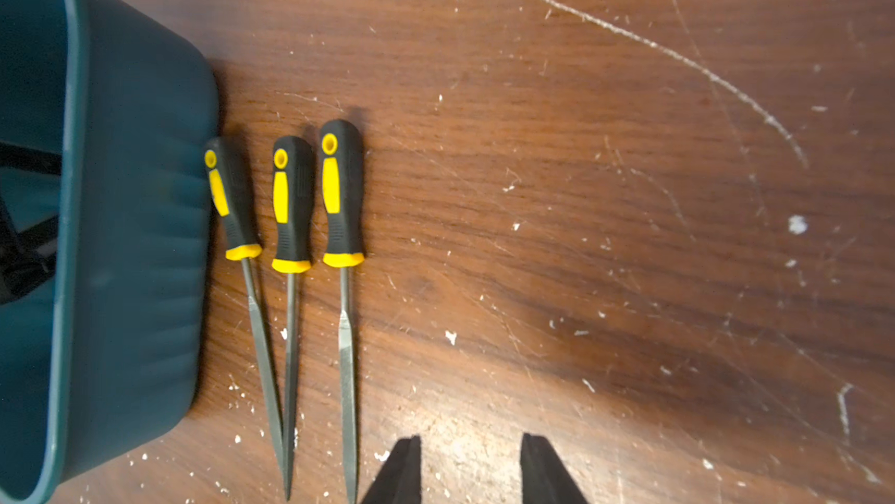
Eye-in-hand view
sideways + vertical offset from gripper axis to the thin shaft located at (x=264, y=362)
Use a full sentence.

The sideways and vertical offset from the gripper's axis to the thin shaft located at (x=264, y=362) is 11.0cm left and 4.6cm down.

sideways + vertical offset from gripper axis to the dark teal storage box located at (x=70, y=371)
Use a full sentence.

The in-plane displacement from the gripper axis to the dark teal storage box located at (x=70, y=371) amounts to 17.2cm left and 2.0cm down.

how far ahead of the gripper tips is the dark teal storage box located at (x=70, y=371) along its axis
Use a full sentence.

Moving straight along its axis, the tool tip reaches the level of the dark teal storage box after 5.3cm.

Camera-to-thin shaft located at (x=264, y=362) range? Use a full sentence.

The distance between the camera and the thin shaft located at (x=264, y=362) comes out to 19.4cm.

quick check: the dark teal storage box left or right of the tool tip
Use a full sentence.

The dark teal storage box is positioned to the gripper's left.

